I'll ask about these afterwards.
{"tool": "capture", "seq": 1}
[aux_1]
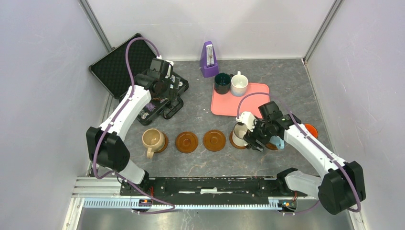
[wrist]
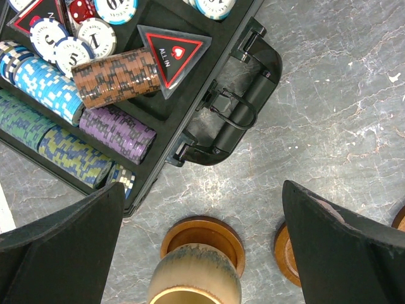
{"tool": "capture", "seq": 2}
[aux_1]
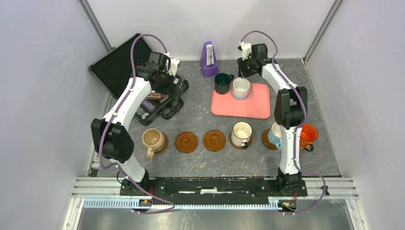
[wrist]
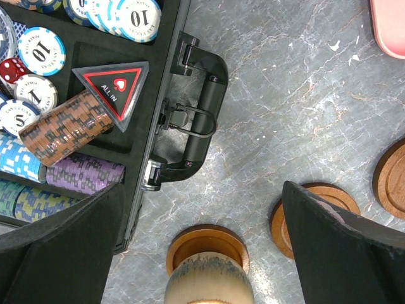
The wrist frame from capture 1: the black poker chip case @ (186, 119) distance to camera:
0.26 m
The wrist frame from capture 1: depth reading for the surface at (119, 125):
0.26 m
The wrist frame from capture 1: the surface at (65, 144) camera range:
0.28 m
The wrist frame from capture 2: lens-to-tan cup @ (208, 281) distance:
0.28 m
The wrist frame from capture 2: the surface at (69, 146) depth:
0.24 m
